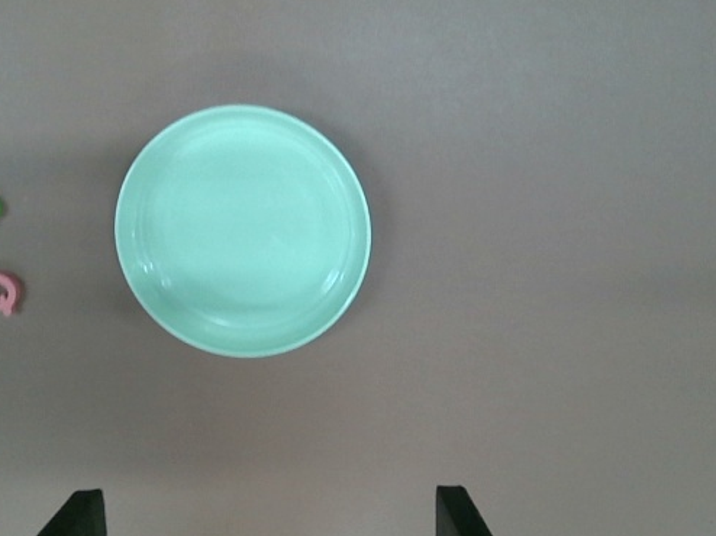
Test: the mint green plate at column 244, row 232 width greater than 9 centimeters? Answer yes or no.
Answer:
yes
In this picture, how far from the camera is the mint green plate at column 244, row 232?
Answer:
Estimated at 0.45 meters.
